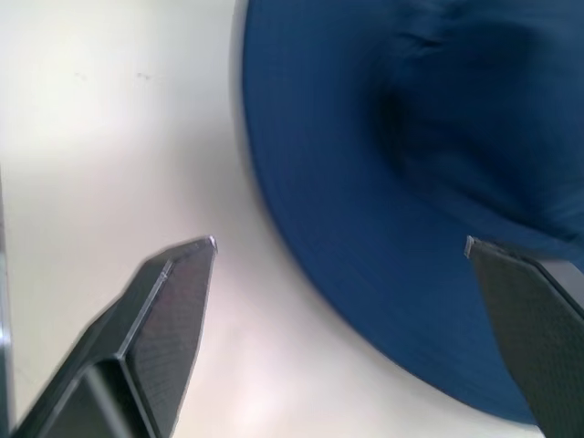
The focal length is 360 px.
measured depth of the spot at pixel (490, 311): 9.2 centimeters.
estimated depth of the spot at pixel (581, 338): 6.2 centimeters.
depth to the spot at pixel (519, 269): 7.7 centimeters.
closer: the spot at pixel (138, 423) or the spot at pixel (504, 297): The spot at pixel (138, 423).
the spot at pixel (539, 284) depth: 7.1 centimeters.
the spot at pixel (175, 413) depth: 7.3 centimeters.
